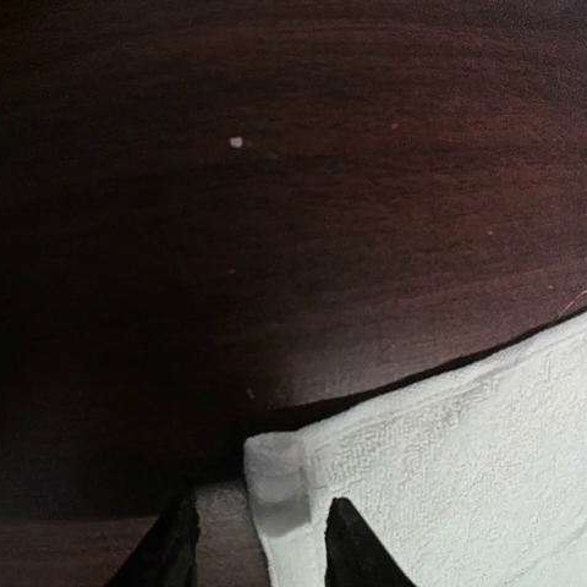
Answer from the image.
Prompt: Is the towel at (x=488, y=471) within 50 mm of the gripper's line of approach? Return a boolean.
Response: False

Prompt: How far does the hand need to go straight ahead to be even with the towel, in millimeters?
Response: About 21 mm.

